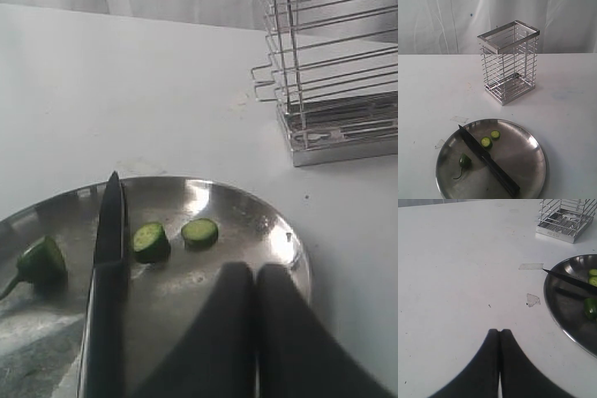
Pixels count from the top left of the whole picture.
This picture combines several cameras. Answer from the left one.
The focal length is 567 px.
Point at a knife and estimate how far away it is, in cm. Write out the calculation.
Location: (104, 294)
Edges: (87, 300), (125, 304)
Size in pixels = √((125 − 87)² + (304 − 300)²) = 38 px
Real size ≈ 2.3 cm
Distance from the camera = focal length × real size ÷ size in pixels = 567 × 2.3 ÷ 38 = 34.3 cm
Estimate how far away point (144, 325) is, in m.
0.365
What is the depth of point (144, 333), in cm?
35.9
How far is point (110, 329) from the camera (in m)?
0.333
